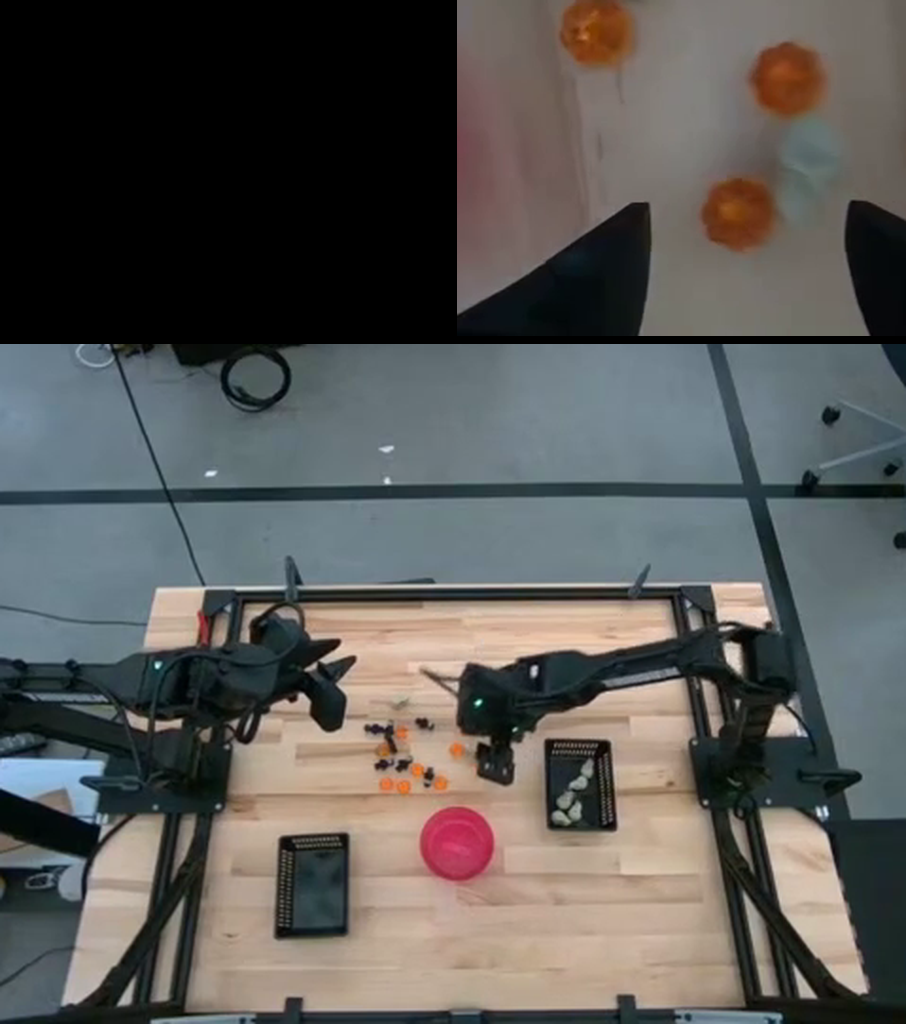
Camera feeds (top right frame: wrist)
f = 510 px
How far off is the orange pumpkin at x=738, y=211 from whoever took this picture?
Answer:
Approx. 16.6 cm
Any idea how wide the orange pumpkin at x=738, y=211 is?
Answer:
Approx. 2.4 cm
